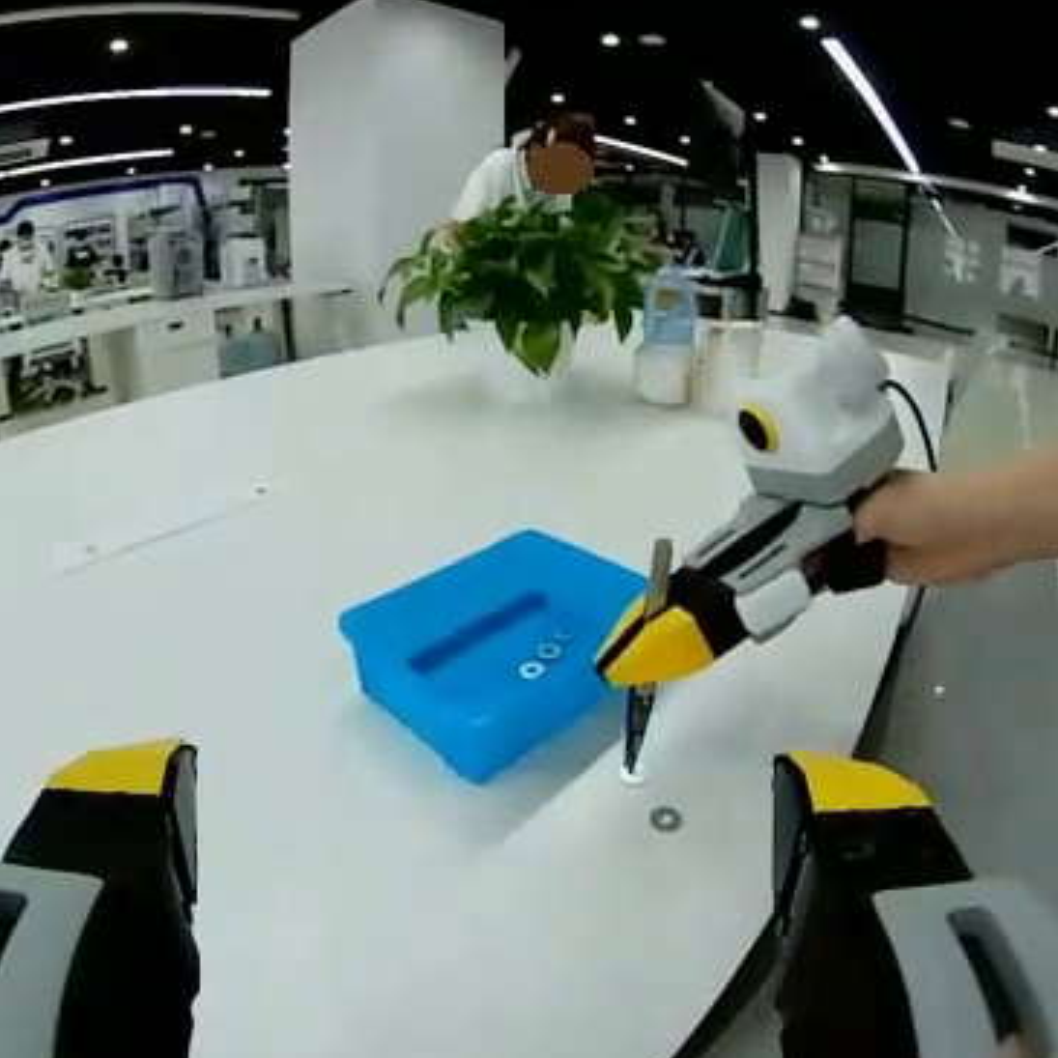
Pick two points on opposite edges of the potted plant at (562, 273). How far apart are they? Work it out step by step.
Actual size ≈ 34.5 cm
Edge pixels: (438, 323), (651, 238)
Size in the image = √((651 − 438)² + (323 − 238)²) = 229 px
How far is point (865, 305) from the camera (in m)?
5.18
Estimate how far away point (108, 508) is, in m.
0.59
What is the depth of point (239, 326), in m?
3.99
